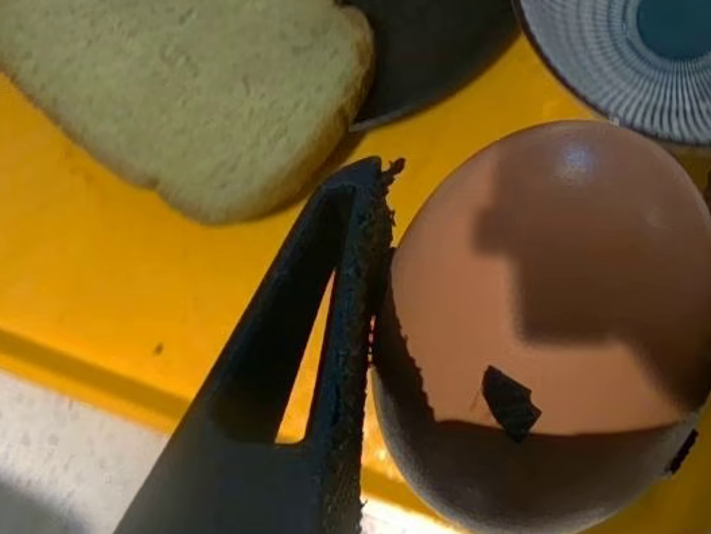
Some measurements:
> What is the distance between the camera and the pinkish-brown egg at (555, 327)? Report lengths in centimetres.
9.4 centimeters
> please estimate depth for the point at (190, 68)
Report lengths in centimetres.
29.2 centimeters
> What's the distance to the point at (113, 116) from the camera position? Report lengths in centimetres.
29.8 centimeters
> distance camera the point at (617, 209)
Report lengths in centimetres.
9.5 centimeters
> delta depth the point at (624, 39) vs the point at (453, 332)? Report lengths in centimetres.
16.1 centimeters
